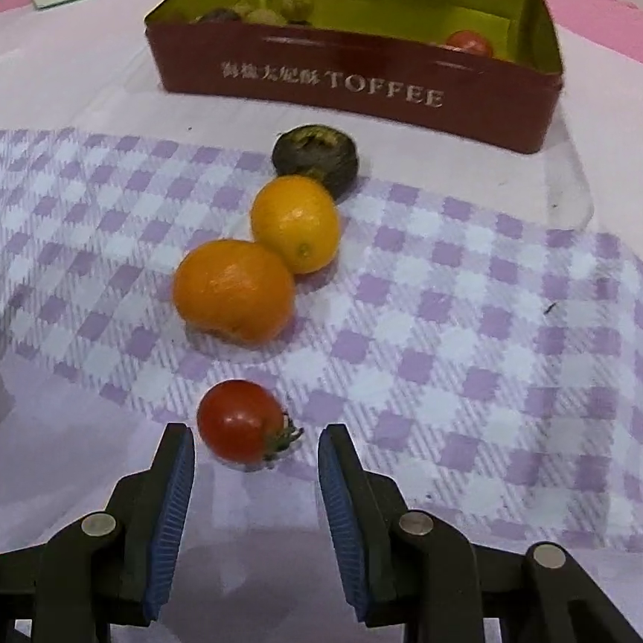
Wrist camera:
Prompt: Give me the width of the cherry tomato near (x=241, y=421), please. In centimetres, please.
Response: 2.8 centimetres

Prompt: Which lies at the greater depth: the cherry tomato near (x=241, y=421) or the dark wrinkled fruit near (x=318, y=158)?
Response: the dark wrinkled fruit

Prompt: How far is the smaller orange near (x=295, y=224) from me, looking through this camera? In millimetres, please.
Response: 163 millimetres

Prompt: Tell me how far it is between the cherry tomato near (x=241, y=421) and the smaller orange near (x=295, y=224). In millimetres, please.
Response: 72 millimetres

